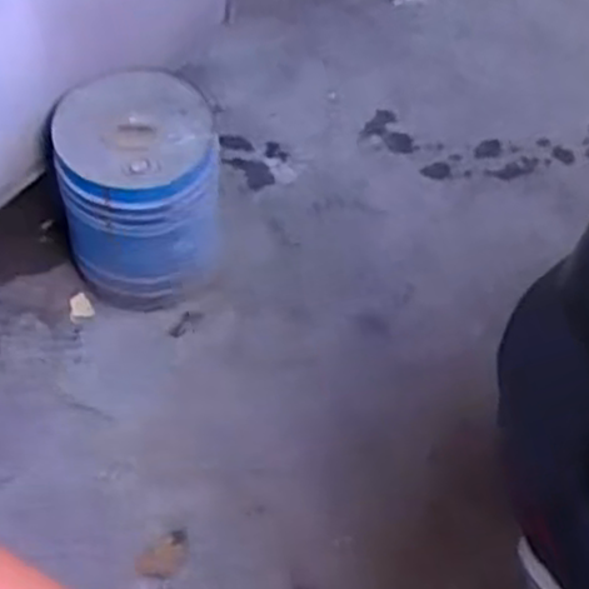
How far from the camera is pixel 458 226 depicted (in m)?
1.818

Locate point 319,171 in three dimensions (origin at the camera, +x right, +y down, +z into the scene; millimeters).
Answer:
(47, -238, 1875)

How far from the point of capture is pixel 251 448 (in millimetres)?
1589

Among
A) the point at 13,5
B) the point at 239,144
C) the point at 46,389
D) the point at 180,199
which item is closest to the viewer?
the point at 13,5

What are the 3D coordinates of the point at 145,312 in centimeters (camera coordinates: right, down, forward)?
(-26.9, 3.2, 171.7)

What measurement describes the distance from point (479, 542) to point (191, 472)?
46.7cm

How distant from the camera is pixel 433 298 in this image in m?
1.732

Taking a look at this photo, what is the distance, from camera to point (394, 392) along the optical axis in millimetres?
1627

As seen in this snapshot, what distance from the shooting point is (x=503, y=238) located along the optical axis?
1.789 meters

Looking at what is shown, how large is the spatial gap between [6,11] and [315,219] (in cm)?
72.8

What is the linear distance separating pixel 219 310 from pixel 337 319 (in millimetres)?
212

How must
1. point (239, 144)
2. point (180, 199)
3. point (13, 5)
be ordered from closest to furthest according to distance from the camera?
point (13, 5), point (180, 199), point (239, 144)

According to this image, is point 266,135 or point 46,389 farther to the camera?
point 266,135

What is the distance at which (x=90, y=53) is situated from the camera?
1.543 metres

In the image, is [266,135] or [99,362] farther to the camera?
[266,135]

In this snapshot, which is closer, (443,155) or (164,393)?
(164,393)

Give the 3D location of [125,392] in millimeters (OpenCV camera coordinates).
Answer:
(-293, 169, 1645)

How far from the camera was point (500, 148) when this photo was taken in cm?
196.5

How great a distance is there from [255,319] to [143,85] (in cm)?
46.9

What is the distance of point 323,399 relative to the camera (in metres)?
1.645

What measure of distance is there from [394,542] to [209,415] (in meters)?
0.378

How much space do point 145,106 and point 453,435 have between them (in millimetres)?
709

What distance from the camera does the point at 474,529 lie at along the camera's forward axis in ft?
4.649
